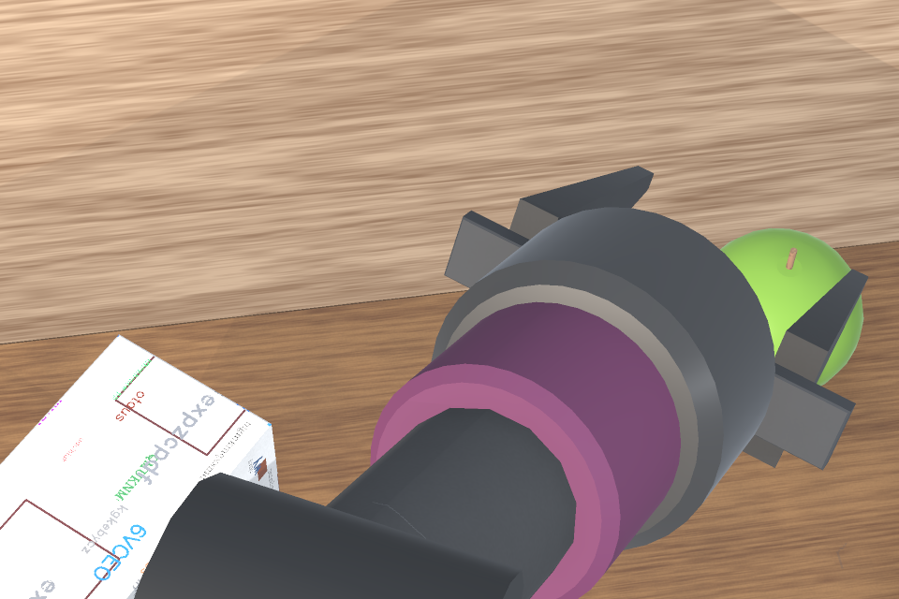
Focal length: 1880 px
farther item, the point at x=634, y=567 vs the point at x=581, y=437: the point at x=634, y=567
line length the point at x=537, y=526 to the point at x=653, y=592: 31 cm
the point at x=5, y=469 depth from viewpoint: 61 cm
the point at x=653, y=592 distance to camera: 68 cm
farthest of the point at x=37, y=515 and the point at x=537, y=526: the point at x=37, y=515
